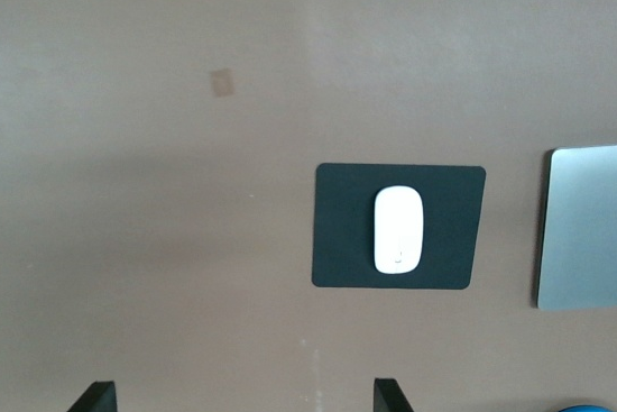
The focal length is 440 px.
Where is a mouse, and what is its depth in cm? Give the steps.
Location: (397, 203)
Edge pixels: (398, 185), (398, 273)
Span in the image = 273 − 185 = 88 px
Physical span ≈ 11.3 cm
Distance from the camera = focal length × physical span ÷ span in the image = 440 × 11.3 ÷ 88 = 56.5 cm
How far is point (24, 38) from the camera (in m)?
0.49
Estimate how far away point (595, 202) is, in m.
0.53
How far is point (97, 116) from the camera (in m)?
0.52
